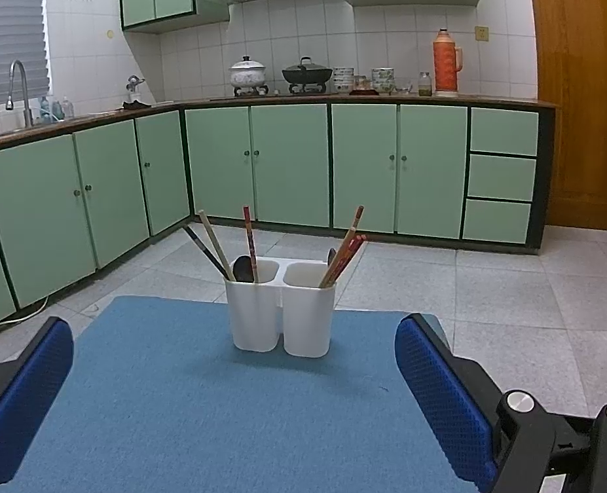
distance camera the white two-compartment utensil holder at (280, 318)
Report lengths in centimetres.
55 centimeters
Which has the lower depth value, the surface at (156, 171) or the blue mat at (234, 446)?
The blue mat at (234, 446)
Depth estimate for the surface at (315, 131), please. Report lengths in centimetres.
206 centimeters
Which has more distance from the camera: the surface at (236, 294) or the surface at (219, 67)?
The surface at (219, 67)
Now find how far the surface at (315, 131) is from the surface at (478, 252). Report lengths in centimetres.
109 centimeters
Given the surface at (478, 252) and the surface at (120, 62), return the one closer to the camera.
The surface at (478, 252)
